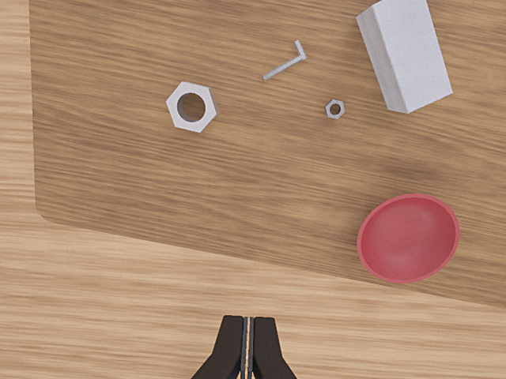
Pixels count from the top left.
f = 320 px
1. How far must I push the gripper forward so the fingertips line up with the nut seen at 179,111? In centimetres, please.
12.3 centimetres
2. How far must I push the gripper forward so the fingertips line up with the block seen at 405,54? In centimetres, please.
9.5 centimetres
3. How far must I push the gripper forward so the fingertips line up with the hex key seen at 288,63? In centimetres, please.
12.8 centimetres
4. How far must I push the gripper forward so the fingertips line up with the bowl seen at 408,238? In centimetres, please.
12.9 centimetres
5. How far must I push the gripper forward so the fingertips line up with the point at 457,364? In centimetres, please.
13.6 centimetres
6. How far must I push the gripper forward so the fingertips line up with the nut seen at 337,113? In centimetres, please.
12.8 centimetres
